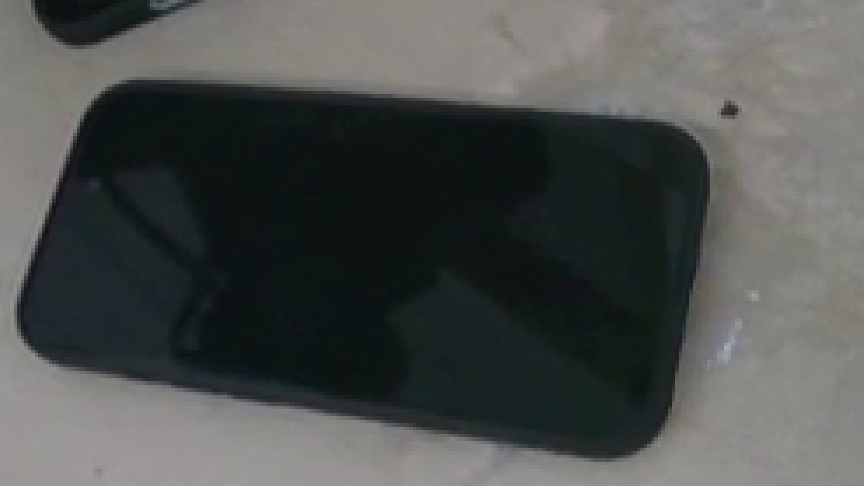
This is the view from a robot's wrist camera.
The dark phone at (466, 270) lies at roughly 29.6 centimetres from the camera.
The actual length of the dark phone at (466, 270) is close to 15.0 centimetres.
